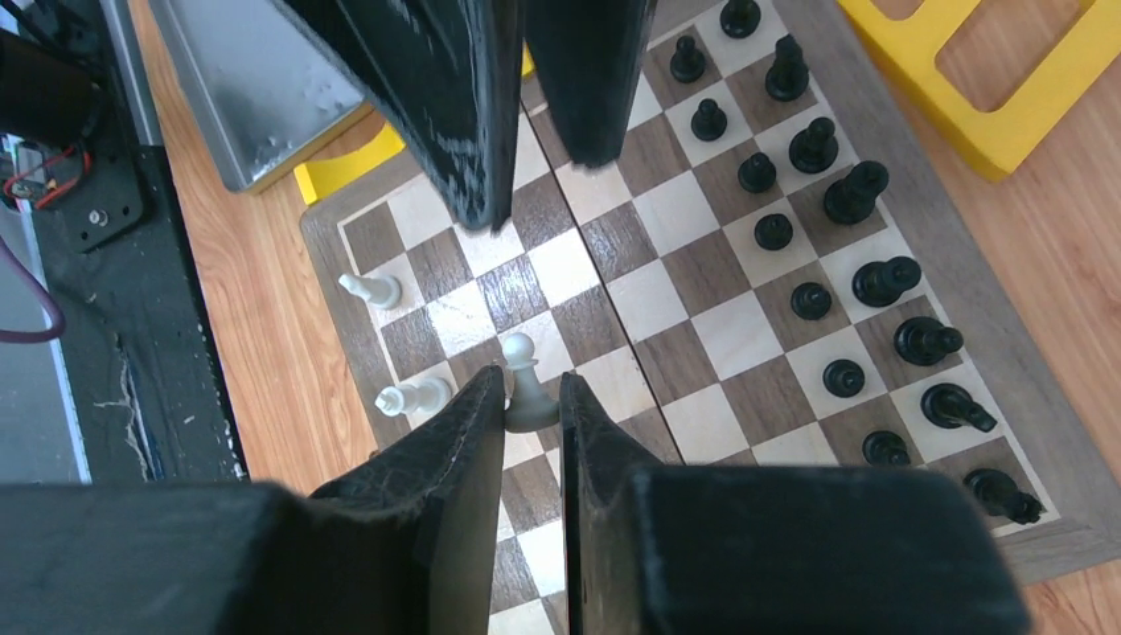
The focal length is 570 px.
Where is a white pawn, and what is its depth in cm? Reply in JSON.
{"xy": [534, 409], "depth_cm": 14.0}
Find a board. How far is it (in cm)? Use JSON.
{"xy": [624, 271], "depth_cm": 26.4}
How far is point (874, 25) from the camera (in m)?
0.248
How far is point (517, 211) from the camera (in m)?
0.281
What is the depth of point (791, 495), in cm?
3.3
